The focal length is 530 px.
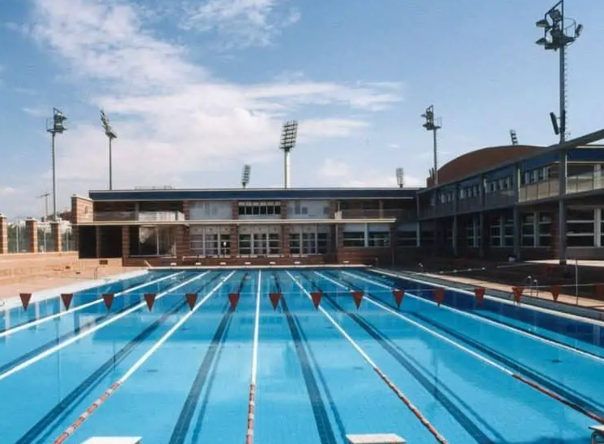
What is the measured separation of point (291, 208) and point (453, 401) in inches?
1425

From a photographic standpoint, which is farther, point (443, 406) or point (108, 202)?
point (108, 202)

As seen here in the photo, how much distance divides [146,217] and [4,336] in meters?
28.4

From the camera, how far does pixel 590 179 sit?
21396 millimetres

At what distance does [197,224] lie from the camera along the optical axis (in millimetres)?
43009

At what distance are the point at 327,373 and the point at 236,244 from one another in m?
34.1

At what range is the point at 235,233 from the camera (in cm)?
4377

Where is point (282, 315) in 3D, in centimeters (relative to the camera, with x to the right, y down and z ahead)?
(-65, 303, 1708)

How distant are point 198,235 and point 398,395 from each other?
36.3 meters

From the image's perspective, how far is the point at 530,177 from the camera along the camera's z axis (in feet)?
104

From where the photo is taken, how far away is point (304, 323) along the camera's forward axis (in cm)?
1562

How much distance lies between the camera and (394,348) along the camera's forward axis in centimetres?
1232

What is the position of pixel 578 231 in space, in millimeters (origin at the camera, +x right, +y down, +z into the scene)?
(15016, 577, 29977)

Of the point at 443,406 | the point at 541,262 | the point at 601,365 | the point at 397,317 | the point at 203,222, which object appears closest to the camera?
the point at 443,406

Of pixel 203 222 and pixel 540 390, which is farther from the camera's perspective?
pixel 203 222

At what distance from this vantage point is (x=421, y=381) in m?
9.68

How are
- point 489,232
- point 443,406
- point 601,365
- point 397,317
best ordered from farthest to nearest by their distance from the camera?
1. point 489,232
2. point 397,317
3. point 601,365
4. point 443,406

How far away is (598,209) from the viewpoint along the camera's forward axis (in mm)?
29186

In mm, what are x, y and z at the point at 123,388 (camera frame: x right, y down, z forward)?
(-3120, 2917, 8955)

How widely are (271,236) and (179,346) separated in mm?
31850

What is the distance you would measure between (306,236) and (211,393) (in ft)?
117

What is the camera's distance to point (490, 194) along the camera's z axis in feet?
95.9

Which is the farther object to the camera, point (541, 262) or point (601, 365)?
point (541, 262)
